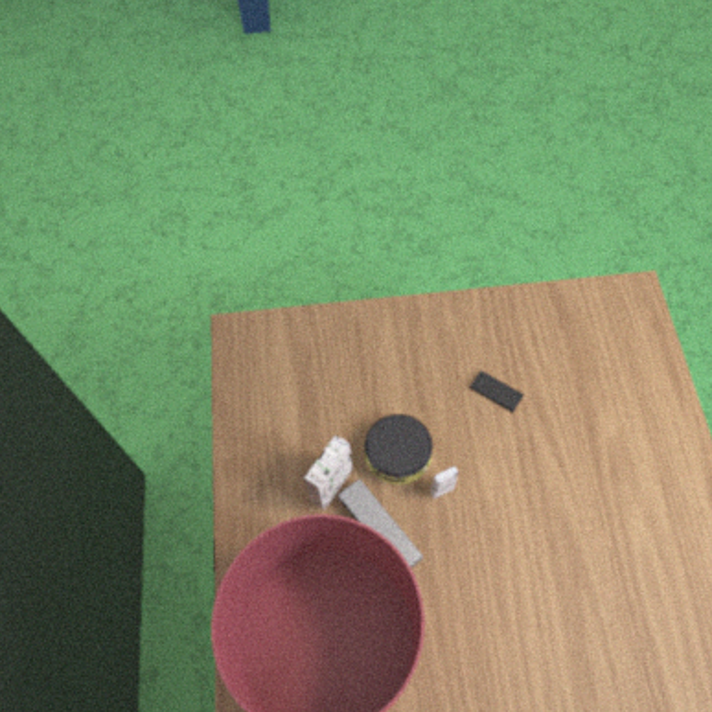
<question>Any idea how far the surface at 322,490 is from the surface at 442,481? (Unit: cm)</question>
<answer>14.0</answer>
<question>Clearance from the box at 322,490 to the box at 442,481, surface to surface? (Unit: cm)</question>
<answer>10.3</answer>
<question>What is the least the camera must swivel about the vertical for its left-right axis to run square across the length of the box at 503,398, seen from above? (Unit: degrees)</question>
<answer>53</answer>
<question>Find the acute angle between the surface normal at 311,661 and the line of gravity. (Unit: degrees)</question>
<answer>0</answer>
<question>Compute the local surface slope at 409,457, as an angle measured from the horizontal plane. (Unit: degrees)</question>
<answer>0</answer>
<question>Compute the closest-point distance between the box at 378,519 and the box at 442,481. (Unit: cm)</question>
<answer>6.0</answer>
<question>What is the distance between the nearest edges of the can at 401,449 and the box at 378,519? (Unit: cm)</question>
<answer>2.0</answer>
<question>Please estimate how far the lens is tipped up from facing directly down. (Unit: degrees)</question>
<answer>27</answer>
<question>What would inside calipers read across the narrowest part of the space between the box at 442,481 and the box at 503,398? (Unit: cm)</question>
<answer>12.6</answer>
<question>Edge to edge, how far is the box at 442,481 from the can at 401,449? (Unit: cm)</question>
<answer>2.2</answer>
